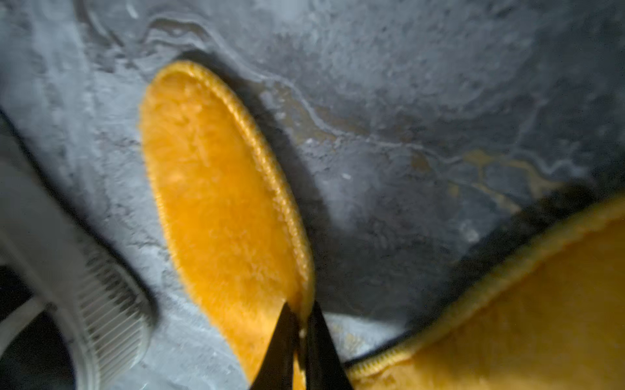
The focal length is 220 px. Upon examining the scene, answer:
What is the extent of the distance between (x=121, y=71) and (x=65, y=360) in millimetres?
148

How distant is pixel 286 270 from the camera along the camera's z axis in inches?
3.51

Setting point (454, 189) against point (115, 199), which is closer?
point (454, 189)

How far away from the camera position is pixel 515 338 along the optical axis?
66mm

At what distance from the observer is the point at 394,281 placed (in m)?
0.085

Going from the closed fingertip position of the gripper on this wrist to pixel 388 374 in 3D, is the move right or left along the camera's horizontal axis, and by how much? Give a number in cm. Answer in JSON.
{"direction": "right", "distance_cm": 3.5}

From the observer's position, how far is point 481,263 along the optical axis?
7.3 cm

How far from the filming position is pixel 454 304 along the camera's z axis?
7.8 cm

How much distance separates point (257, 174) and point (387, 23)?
6.1 centimetres

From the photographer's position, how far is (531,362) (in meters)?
0.064

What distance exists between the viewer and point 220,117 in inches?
3.24

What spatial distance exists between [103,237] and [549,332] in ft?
0.711

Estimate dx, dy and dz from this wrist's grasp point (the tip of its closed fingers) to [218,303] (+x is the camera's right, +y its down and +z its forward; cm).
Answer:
(-4.4, 0.4, 1.8)

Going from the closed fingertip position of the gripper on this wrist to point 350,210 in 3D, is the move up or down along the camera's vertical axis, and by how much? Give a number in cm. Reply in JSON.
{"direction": "up", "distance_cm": 4.4}

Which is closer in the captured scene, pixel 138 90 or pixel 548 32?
pixel 548 32

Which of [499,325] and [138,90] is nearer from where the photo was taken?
[499,325]

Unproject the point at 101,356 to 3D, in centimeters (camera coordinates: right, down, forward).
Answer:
(-12.2, 9.4, 13.2)

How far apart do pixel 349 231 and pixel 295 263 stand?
24mm

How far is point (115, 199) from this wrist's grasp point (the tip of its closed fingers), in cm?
12.2

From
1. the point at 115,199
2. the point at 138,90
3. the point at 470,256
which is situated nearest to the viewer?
the point at 470,256

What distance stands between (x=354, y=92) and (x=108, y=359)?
198 mm

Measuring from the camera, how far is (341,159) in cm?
7.7

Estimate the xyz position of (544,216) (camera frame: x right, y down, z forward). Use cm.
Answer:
(7.0, 0.7, 6.3)

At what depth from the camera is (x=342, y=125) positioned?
7.4 cm

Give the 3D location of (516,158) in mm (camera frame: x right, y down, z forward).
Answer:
(60, -8, 61)

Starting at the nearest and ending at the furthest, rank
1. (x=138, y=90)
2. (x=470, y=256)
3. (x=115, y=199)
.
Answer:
(x=470, y=256) → (x=138, y=90) → (x=115, y=199)
